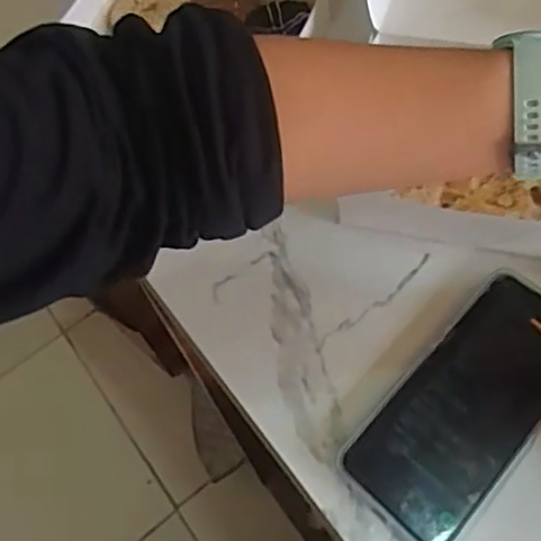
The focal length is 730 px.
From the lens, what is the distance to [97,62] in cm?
30.7

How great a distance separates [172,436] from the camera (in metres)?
1.299

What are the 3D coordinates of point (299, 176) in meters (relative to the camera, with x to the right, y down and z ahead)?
(0.013, -0.042, 0.323)

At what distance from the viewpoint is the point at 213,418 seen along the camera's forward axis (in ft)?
3.959

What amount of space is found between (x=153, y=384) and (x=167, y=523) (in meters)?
0.221

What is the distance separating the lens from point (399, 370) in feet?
1.532

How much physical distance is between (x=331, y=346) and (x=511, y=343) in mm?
113

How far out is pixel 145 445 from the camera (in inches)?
51.48

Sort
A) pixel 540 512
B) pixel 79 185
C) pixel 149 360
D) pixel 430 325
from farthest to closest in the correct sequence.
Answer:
pixel 149 360, pixel 430 325, pixel 540 512, pixel 79 185

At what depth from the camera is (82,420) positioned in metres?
1.311

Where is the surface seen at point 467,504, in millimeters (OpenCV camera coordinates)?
(110, 127, 422)

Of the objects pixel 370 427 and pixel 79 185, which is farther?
pixel 370 427

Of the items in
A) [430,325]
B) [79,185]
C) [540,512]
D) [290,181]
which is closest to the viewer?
[79,185]

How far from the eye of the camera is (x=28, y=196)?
0.892 ft

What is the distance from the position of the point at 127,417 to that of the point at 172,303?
83.9 centimetres

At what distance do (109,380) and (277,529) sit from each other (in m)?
0.366

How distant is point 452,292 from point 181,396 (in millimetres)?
876

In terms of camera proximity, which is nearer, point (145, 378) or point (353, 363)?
point (353, 363)

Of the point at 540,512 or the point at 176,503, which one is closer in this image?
the point at 540,512

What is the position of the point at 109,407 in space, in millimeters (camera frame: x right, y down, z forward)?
(-264, 221, 1310)

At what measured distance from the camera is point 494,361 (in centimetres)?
44.7

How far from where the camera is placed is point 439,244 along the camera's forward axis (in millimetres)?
503

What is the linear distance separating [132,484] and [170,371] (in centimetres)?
19.1
